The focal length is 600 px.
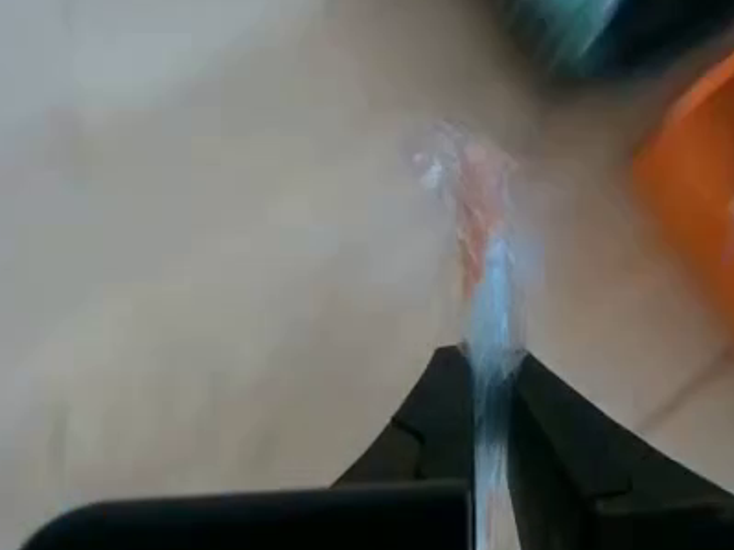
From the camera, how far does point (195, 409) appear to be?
0.617 feet

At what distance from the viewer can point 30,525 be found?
180 millimetres

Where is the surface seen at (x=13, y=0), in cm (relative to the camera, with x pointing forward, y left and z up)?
(19.0, 10.6, 8.3)

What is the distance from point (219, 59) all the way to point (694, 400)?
20.5cm

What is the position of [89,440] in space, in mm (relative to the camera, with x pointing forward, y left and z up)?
(184, 80, -48)

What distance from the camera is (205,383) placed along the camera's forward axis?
0.19 metres

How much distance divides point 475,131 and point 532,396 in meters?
0.14

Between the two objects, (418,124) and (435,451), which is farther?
(418,124)

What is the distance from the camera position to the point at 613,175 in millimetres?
212

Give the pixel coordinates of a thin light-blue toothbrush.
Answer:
[486,308]

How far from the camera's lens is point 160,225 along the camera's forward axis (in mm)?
191

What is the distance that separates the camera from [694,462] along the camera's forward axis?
0.682ft

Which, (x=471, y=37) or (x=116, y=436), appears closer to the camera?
(x=116, y=436)

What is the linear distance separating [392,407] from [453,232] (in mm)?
62

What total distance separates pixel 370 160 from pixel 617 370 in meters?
0.12

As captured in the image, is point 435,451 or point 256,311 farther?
point 256,311

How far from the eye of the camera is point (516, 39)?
0.21m

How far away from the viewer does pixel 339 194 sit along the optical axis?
0.652 ft
